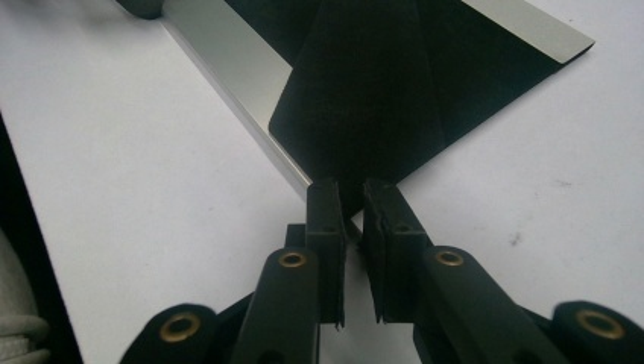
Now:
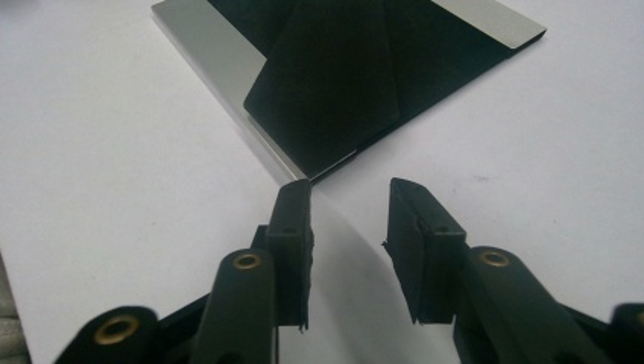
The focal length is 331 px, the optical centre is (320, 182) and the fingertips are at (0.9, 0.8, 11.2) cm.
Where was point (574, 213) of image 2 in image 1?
out of view
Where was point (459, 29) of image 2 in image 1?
[501, 38]
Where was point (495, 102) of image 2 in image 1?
[547, 118]
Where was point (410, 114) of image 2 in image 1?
[454, 137]
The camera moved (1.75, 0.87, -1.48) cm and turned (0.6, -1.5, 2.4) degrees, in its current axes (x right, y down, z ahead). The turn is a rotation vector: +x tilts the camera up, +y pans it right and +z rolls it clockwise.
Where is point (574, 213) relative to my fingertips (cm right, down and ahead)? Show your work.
Same point in image 1: out of view, so can't triangulate
Estimated depth ≈ 12.3 cm
Right of the camera ≈ 9.6 cm
Down from the camera ≈ 1.1 cm
Offset = (right, down, depth) - fingertips = (9.6, 1.1, 12.3) - (0.9, 0.8, 11.2) = (8.7, 0.3, 1.1) cm
Would the fingertips close on that exact spot? no
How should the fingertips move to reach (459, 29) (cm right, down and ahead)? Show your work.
Same point in image 1: (501, 38)
Lens distortion: small
Without the rotation = (501, 38) rotated by (-0.6, 1.5, -2.4) degrees = (505, 32)
Disparity in x = 505 - 459 = 46 px
Pixels from centre = 505 - 320 = 185 px
Depth = (focal length × move right - pixels from centre × move ahead) / disparity = (331 × 1.75 - 185 × (-1.48)) / 46 = (579.25 - (-273.8)) / 46 = 853.05 / 46 = 18.5 cm
Right of the camera ≈ 7.8 cm
Down from the camera ≈ -8.7 cm
Offset = (right, down, depth) - fingertips = (7.8, -8.7, 18.5) - (0.9, 0.8, 11.2) = (6.9, -9.5, 7.3) cm
Would the fingertips close on that exact spot? no
